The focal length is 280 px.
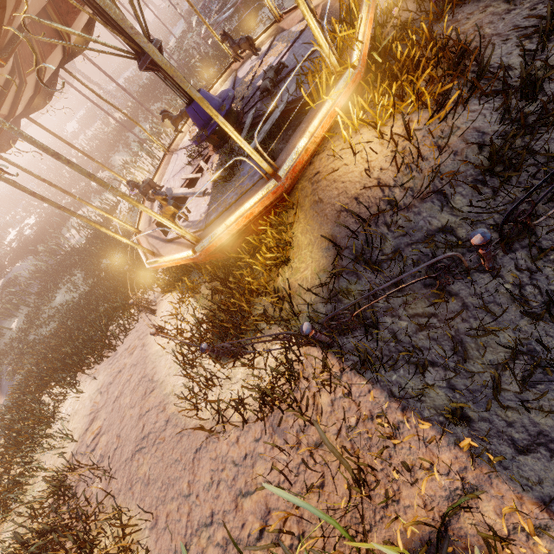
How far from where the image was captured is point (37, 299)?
1466 centimetres

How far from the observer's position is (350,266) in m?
3.88

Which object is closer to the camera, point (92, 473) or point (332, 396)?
point (332, 396)

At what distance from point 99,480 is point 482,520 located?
18.3 ft

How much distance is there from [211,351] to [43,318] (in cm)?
1236

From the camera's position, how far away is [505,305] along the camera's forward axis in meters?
2.86

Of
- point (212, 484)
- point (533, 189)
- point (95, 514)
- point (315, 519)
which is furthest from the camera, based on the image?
point (95, 514)

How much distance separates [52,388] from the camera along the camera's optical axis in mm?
7973

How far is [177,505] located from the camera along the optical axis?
3723 millimetres

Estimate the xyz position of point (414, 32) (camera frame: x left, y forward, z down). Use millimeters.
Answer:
(-2529, 5105, -4507)

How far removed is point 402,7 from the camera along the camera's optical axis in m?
6.07

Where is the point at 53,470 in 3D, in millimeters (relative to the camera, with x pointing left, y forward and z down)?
(4269, 5285, 3691)

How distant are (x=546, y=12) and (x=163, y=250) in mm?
7080

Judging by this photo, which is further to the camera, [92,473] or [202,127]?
[202,127]

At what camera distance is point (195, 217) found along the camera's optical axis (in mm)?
6137

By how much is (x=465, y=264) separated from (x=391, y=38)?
16.8 ft

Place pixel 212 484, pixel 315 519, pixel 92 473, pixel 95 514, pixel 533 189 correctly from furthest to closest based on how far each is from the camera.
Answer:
pixel 92 473 > pixel 95 514 > pixel 212 484 > pixel 315 519 > pixel 533 189

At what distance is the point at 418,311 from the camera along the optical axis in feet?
10.6

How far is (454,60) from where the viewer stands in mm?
3953

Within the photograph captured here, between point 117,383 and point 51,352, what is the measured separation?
4238 millimetres

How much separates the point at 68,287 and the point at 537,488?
16402 mm

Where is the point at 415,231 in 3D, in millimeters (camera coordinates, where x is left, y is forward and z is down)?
(-1661, 3312, -543)

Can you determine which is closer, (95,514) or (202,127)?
(95,514)
